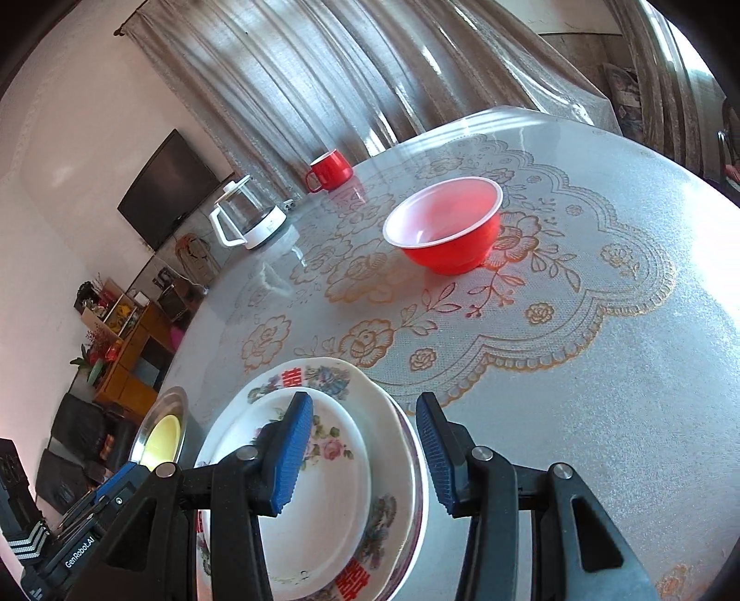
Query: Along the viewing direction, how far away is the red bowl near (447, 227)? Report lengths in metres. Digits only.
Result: 0.273
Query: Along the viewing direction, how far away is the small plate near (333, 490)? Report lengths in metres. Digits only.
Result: 0.151
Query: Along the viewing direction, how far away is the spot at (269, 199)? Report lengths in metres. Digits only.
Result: 0.643
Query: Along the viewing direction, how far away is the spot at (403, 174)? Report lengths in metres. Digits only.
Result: 0.485
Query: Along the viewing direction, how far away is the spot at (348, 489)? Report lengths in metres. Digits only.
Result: 0.145
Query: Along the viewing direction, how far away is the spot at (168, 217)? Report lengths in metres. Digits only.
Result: 1.818
